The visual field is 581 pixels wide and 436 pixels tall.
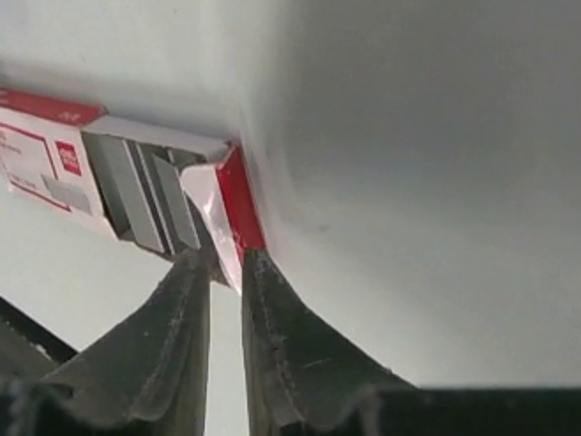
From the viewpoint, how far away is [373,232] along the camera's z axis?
0.142 meters

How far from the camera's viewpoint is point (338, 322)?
0.168 meters

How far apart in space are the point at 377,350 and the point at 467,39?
0.082 metres

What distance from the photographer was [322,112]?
0.433 ft

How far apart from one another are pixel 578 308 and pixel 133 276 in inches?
6.01

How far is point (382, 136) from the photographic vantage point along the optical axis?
0.126 meters

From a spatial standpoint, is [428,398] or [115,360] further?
[115,360]

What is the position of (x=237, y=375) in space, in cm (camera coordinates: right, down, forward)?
(-1.7, 4.9, 22.0)

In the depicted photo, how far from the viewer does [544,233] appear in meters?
0.115

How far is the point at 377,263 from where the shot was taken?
0.146 m

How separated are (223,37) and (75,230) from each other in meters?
0.134

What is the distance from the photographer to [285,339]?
93 mm

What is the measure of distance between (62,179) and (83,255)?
5.9 centimetres

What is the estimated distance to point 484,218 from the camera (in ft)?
0.396

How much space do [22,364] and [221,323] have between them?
250mm

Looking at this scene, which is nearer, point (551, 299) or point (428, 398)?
point (428, 398)

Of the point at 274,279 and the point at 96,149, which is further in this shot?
the point at 96,149

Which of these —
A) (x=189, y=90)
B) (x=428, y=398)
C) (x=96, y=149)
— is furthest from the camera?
(x=96, y=149)

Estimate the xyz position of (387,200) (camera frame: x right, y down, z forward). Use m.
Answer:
(0.018, -0.003, 0.134)

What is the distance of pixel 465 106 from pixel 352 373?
51 mm

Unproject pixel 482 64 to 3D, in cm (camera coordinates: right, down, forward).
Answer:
(2.9, -2.3, 10.5)

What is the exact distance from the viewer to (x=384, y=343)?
0.159 m

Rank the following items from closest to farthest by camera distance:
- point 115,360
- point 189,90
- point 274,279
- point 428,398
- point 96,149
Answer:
1. point 428,398
2. point 115,360
3. point 274,279
4. point 189,90
5. point 96,149
